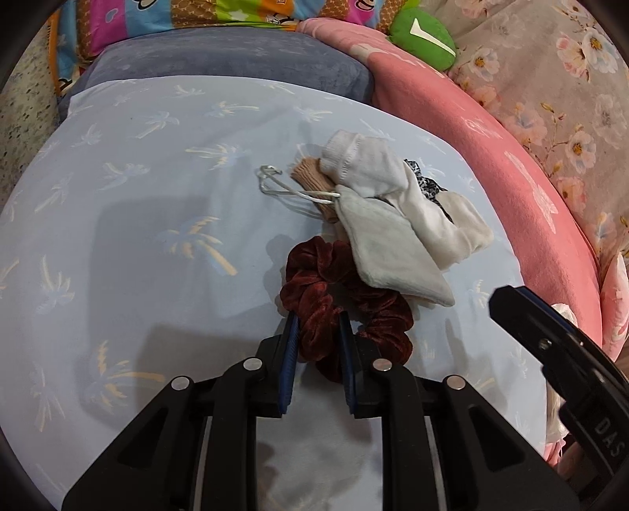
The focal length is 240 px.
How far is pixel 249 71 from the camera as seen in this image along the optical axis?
1.174ft

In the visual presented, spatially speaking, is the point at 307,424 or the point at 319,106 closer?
the point at 307,424

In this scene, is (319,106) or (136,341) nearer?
(136,341)

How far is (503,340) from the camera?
18.5 cm

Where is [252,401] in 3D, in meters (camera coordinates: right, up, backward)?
(-0.022, -0.047, -0.066)

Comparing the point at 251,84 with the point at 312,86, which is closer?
the point at 251,84

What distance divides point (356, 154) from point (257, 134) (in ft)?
0.339

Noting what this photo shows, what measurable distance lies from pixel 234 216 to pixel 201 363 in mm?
96

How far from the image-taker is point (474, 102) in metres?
0.667

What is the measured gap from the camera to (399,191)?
0.188m

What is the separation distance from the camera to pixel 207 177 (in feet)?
0.535

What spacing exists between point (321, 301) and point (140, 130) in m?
0.237

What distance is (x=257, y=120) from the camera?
0.706 ft

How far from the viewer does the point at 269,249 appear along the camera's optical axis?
6.01 inches

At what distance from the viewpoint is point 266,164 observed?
188 millimetres

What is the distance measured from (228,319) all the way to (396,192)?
15.8 centimetres

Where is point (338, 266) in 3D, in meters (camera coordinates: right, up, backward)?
(0.010, -0.005, -0.127)
